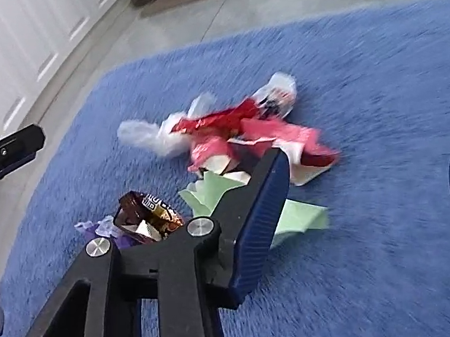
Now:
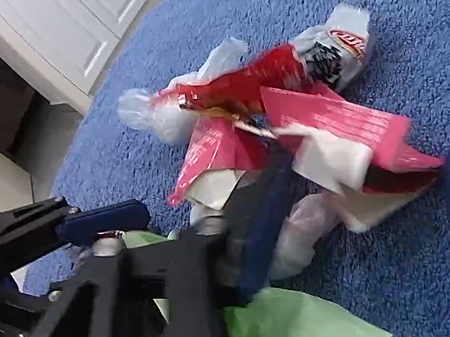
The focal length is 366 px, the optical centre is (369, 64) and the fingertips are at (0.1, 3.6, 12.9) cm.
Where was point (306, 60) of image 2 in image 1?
[261, 107]
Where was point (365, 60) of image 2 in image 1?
[292, 105]
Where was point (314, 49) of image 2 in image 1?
[265, 100]
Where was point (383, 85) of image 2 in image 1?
[299, 119]
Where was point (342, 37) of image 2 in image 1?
[279, 93]
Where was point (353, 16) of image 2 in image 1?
[284, 81]
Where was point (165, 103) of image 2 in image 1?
[167, 129]
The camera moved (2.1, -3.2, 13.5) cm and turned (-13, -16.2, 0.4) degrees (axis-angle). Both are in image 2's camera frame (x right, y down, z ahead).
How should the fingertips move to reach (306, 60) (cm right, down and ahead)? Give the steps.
Match in image 1: (261, 107)
Lens distortion: too large to triangulate
Estimated depth ≈ 14.8 cm
Right of the camera = (x − centre x) × depth / focal length = (306 − 369) × 14.8 / 366 = -2.5 cm
Down from the camera = (y − centre y) × depth / focal length = (60 − 64) × 14.8 / 366 = -0.2 cm
Offset = (right, down, depth) − fingertips = (-2.5, -0.2, 14.8) − (0.1, 3.6, 12.9) = (-2.6, -3.8, 1.9) cm
If I closed now, would that point be between the fingertips? no
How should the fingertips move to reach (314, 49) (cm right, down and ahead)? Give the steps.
Match in image 1: (265, 100)
Lens distortion: too large to triangulate
Estimated depth ≈ 15.0 cm
Right of the camera = (x − centre x) × depth / focal length = (314 − 369) × 15.0 / 366 = -2.3 cm
Down from the camera = (y − centre y) × depth / focal length = (49 − 64) × 15.0 / 366 = -0.6 cm
Offset = (right, down, depth) − fingertips = (-2.3, -0.6, 15.0) − (0.1, 3.6, 12.9) = (-2.4, -4.2, 2.1) cm
If I closed now, would that point be between the fingertips? no
